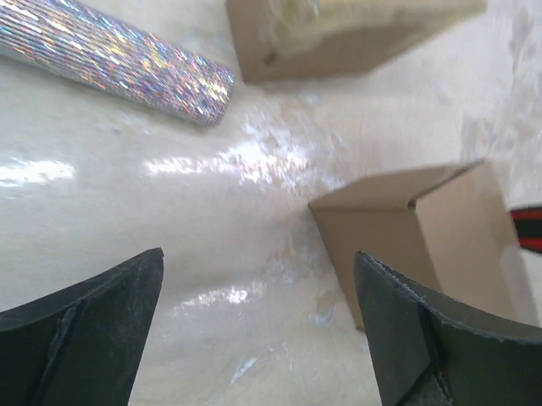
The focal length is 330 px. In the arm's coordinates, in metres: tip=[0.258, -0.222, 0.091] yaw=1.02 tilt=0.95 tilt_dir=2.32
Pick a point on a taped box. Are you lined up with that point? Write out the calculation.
Taped box: at (437, 223)
Where the gripper would land, going straight down: (219, 248)
Gap right in the image ≈ 0.085 m
Gap up in the image ≈ 0.017 m
Image right, in the arm's axes = (cos(yaw), sin(yaw)) = (cos(1.02), sin(1.02)) = (0.523, 0.852)
Image up, in the arm's axes = (-sin(yaw), cos(yaw)) = (-0.852, 0.523)
Move = gap right · image right + gap up · image up = 0.085 · (0.523, 0.852) + 0.017 · (-0.852, 0.523) = (0.030, 0.081) m
Goal = tip + move = (0.258, -0.222) + (0.030, 0.081) = (0.288, -0.141) m
Length of the move = √(0.030² + 0.081²) = 0.086 m
Lined up (within 0.02 m)? 0.086 ≥ 0.02, so no
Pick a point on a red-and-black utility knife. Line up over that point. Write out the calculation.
Red-and-black utility knife: at (528, 219)
Where the gripper would land, going straight down: (219, 248)
Gap right in the image ≈ 0.183 m
Gap up in the image ≈ 0.021 m
Image right, in the arm's axes = (cos(yaw), sin(yaw)) = (cos(1.02), sin(1.02)) = (0.523, 0.852)
Image up, in the arm's axes = (-sin(yaw), cos(yaw)) = (-0.852, 0.523)
Move = gap right · image right + gap up · image up = 0.183 · (0.523, 0.852) + 0.021 · (-0.852, 0.523) = (0.078, 0.167) m
Goal = tip + move = (0.258, -0.222) + (0.078, 0.167) = (0.336, -0.055) m
Length of the move = √(0.078² + 0.167²) = 0.184 m
Lined up already (within 0.02 m)? 0.184 ≥ 0.02, so no
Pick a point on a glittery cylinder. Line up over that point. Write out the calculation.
Glittery cylinder: at (63, 37)
Where the gripper would land, going straight down: (219, 248)
Gap right in the image ≈ -0.088 m
Gap up in the image ≈ 0.107 m
Image right, in the arm's axes = (cos(yaw), sin(yaw)) = (cos(1.02), sin(1.02)) = (0.523, 0.852)
Image up, in the arm's axes = (-sin(yaw), cos(yaw)) = (-0.852, 0.523)
Move = gap right · image right + gap up · image up = -0.088 · (0.523, 0.852) + 0.107 · (-0.852, 0.523) = (-0.137, -0.019) m
Goal = tip + move = (0.258, -0.222) + (-0.137, -0.019) = (0.121, -0.241) m
Length of the move = √((-0.137)² + (-0.019)²) = 0.138 m
Lined up already (within 0.02 m)? 0.138 ≥ 0.02, so no
